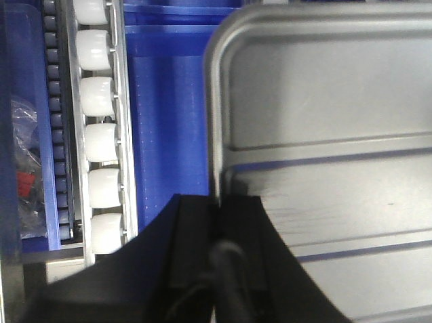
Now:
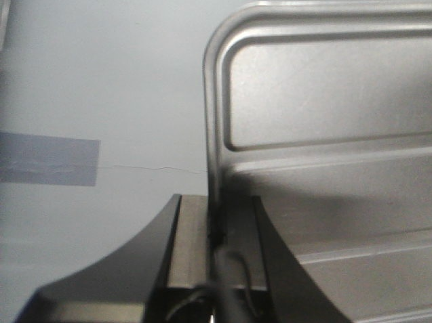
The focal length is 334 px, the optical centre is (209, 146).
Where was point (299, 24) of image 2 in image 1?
[302, 22]
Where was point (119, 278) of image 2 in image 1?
[121, 277]
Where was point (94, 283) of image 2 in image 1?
[96, 282]
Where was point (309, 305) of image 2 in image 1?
on the gripper
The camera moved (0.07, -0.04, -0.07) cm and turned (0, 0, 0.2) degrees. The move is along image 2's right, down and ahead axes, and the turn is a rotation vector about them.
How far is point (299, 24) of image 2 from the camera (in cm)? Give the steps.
Same point in image 1: (302, 22)
Lens distortion: small
Without the rotation = (302, 22) rotated by (0, 0, -0.2) degrees = (302, 22)
Parallax in x = 302 - 299 = 3 px, too small to triangulate
Depth ≈ 10.7 cm
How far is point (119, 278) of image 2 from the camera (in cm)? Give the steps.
Same point in image 1: (121, 277)
Lens distortion: small
Without the rotation = (121, 277) rotated by (0, 0, -0.2) degrees = (121, 277)
Parallax in x = 121 - 119 = 2 px, too small to triangulate
Depth ≈ 6.6 cm
